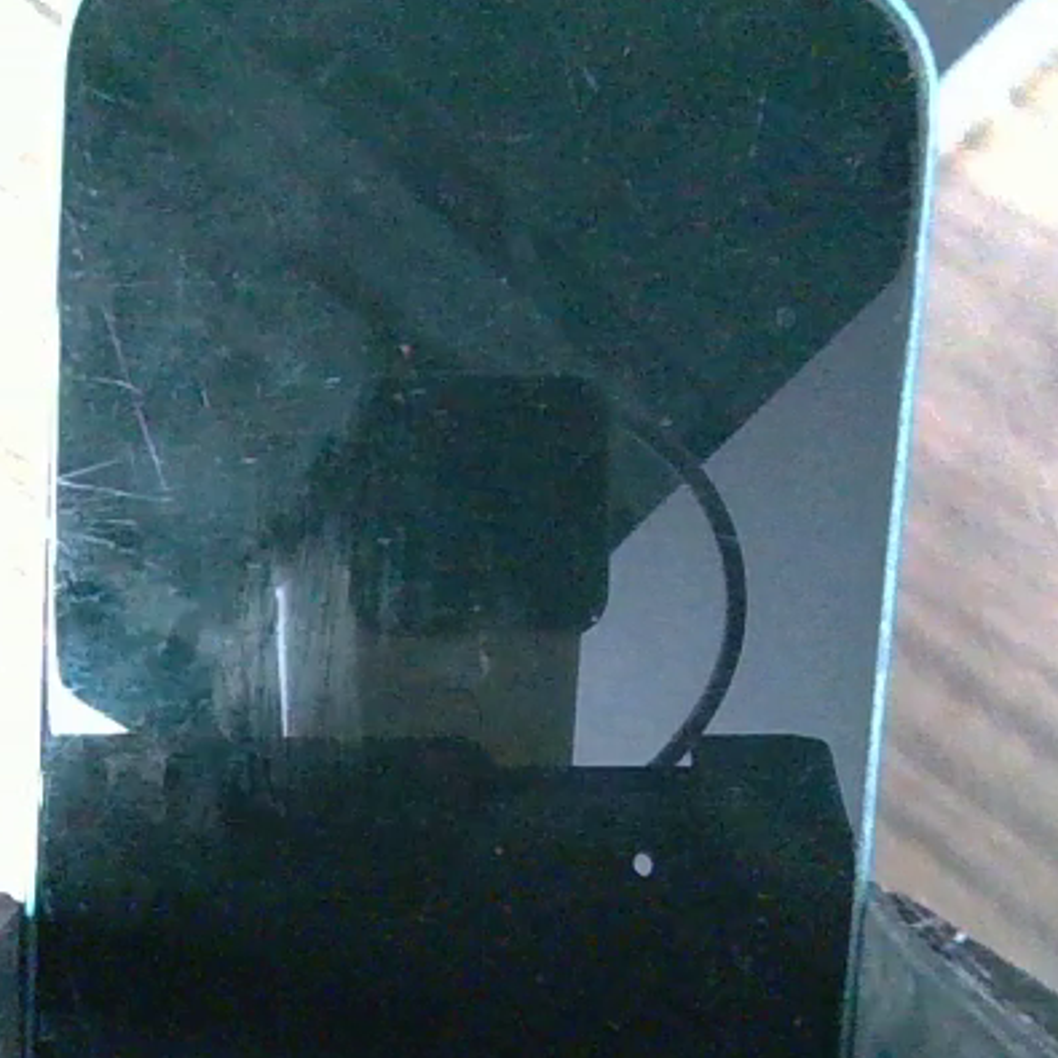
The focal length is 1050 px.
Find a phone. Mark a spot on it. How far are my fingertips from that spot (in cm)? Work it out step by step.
Where the fingertips would meet: at (437, 958), depth ≈ 9.5 cm
Phone: at (488, 279), depth ≈ 8.4 cm
Forward = object depth - fingertip depth = 8.4 - 9.5 = -1.1 cm
Right of the fingertips ≈ 0.4 cm
Down from the fingertips ≈ -5.9 cm
Distance = sqrt(forward^2 + right^2 + down^2) = sqrt((-1.1)^2 + 0.4^2 + (-5.9)^2) = 6.0 cm
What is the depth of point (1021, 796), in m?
0.158
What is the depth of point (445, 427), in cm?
8.5
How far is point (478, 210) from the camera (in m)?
0.083
